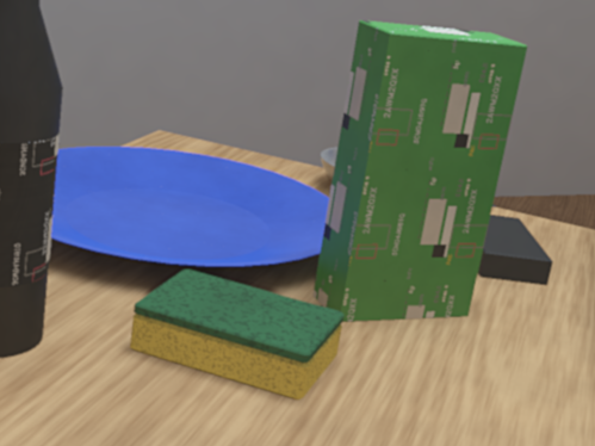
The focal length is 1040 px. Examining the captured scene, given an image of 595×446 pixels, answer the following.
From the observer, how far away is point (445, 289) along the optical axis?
666mm

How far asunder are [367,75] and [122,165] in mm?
301

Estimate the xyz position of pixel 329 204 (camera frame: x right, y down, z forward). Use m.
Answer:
(0.020, -0.012, 0.653)

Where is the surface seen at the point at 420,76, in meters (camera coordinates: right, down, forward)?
(0.072, -0.085, 0.603)

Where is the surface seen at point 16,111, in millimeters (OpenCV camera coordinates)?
(-134, -53, 492)

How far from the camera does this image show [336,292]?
64.4 cm

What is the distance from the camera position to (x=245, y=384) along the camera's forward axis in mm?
546

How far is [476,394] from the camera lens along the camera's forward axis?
0.576 metres

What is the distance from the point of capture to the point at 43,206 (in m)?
0.523

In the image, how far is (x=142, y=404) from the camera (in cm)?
51.0

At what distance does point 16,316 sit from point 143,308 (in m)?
0.066

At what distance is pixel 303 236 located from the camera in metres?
0.749

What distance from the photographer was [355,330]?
634mm

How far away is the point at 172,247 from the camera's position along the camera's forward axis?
711 mm
